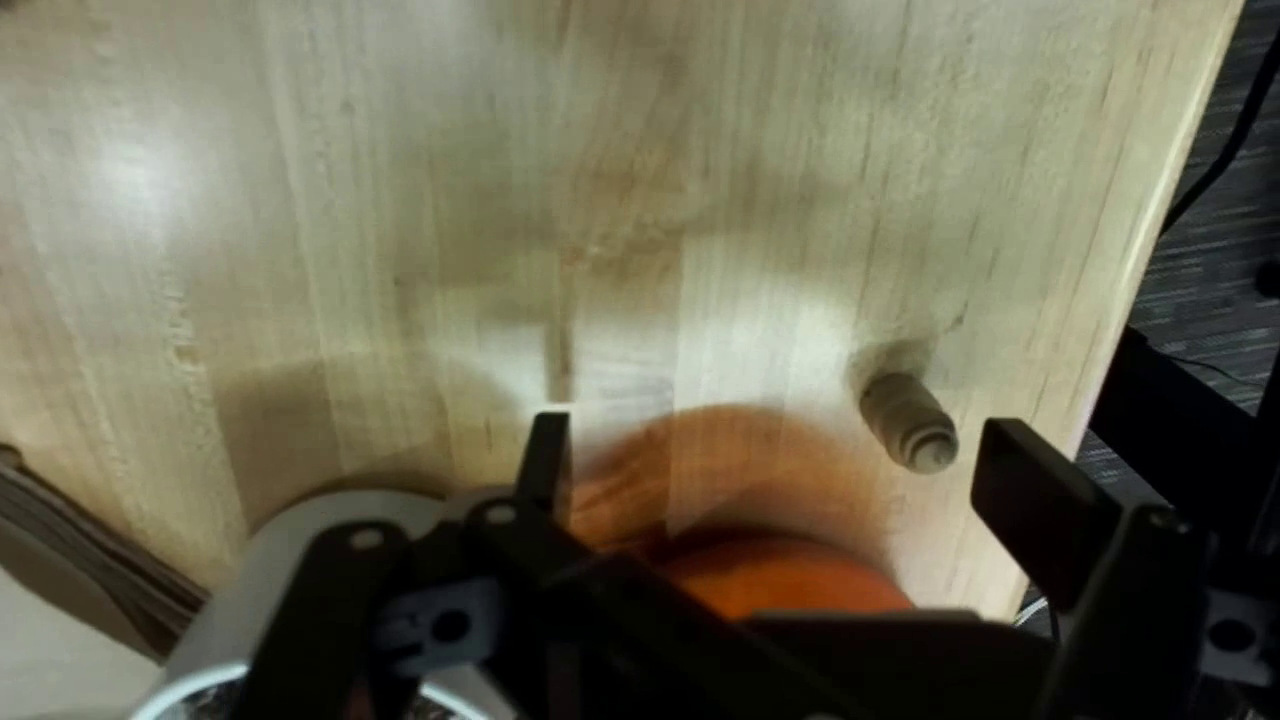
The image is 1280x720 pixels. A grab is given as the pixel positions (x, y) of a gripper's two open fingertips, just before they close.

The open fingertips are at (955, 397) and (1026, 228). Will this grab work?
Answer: No

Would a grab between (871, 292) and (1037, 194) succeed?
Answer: No

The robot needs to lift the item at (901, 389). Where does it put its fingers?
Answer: [[831, 451], [973, 364]]

